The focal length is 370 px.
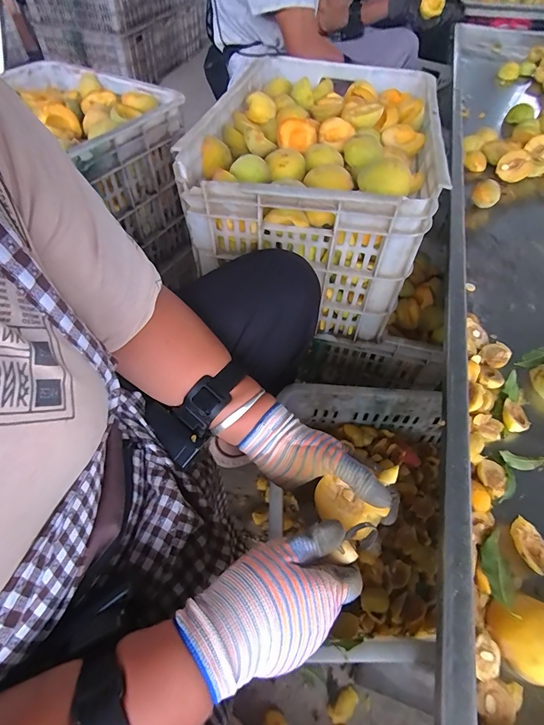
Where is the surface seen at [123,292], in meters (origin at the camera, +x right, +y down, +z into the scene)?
(-0.123, -0.058, 0.304)

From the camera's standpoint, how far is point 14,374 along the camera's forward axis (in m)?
0.18

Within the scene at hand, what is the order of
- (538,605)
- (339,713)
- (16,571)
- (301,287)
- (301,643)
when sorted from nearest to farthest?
(16,571) < (301,643) < (538,605) < (301,287) < (339,713)

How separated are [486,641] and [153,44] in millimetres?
2880

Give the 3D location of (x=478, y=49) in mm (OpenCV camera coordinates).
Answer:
(770, -1166, 1367)

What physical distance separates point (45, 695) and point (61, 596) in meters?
0.05

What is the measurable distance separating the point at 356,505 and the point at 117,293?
0.919 ft

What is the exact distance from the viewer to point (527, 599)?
12.05 inches

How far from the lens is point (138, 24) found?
5.875 ft

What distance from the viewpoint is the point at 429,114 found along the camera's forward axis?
61.1 cm

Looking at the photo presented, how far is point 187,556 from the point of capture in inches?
13.32

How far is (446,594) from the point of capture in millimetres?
275

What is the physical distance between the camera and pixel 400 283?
55.3cm

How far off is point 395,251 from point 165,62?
2.50 metres

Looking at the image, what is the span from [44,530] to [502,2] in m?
2.56

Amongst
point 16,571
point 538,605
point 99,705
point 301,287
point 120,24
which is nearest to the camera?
point 16,571

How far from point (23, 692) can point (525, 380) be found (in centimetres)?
56.6

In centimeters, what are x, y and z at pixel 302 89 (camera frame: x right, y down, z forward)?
(5.8, -51.1, 68.6)

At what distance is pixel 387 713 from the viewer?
1.862ft

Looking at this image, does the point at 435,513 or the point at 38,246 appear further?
the point at 435,513

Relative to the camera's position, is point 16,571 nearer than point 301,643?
Yes

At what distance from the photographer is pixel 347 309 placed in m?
0.59

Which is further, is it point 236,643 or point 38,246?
point 236,643
